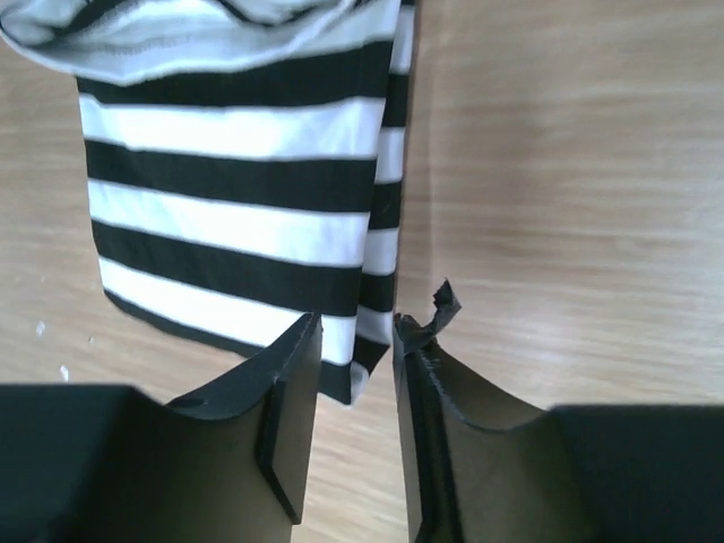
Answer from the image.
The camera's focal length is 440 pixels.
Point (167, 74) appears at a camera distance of 17 cm.
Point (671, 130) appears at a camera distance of 13 cm.
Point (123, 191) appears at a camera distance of 21 cm.
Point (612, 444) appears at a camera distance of 3 cm.
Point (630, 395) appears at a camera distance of 17 cm.
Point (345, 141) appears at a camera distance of 15 cm.
